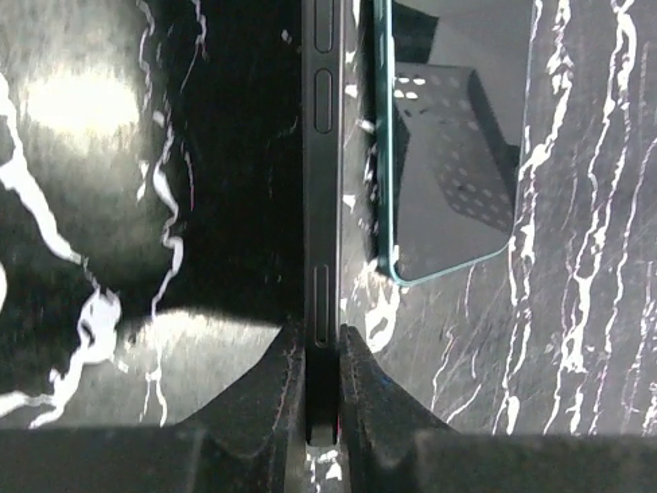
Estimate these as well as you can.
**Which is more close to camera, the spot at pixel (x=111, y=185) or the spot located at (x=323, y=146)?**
The spot located at (x=323, y=146).

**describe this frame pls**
A wrist-camera view of dark gripper fingers around a thin black phone-like object held edge-on, with a glossy teal-edged item beside it on a dark marbled surface with white veins.

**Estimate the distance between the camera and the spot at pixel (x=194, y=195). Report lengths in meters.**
0.152 m.

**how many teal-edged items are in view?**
There is one teal-edged item.

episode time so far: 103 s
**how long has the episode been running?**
103 s

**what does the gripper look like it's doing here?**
gripping a thin dark object edge-on

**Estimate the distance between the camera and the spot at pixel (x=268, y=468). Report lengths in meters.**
0.061 m.

